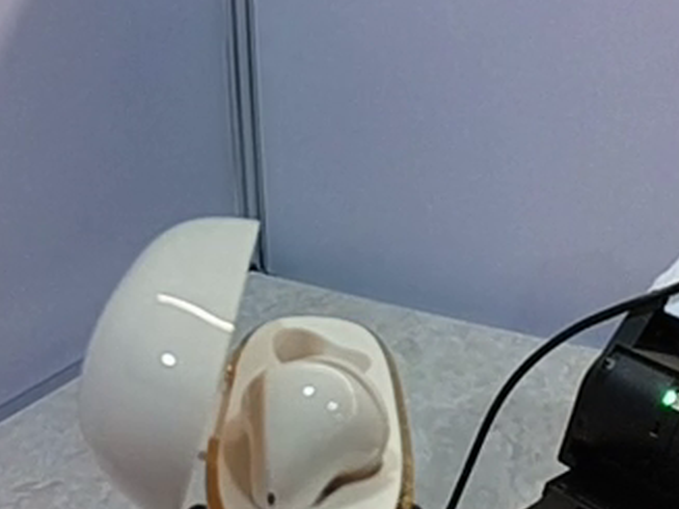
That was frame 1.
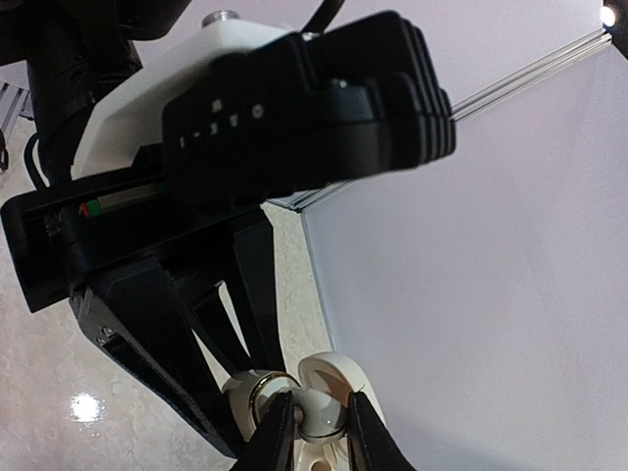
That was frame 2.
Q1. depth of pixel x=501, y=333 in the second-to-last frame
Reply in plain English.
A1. I'd say 87 centimetres.

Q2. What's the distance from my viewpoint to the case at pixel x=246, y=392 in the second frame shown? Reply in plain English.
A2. Its depth is about 9 centimetres.

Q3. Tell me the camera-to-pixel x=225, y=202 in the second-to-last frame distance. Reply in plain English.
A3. Around 105 centimetres.

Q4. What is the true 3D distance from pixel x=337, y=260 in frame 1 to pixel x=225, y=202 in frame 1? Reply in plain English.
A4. Around 19 centimetres.

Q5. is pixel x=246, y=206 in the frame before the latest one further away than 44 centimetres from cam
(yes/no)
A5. Yes.

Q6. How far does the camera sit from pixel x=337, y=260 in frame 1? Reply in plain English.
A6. The depth is 106 centimetres.

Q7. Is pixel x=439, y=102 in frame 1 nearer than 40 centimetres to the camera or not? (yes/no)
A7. No.

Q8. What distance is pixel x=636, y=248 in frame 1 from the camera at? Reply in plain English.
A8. 82 centimetres.

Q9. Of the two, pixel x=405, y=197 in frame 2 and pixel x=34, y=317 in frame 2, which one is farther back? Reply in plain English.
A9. Pixel x=405, y=197 in frame 2 is farther.

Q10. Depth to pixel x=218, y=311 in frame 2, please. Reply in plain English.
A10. The camera is 14 centimetres from pixel x=218, y=311 in frame 2.

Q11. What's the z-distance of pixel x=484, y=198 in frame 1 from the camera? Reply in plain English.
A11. Estimated at 90 centimetres.

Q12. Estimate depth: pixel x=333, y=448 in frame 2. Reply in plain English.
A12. Maybe 10 centimetres.

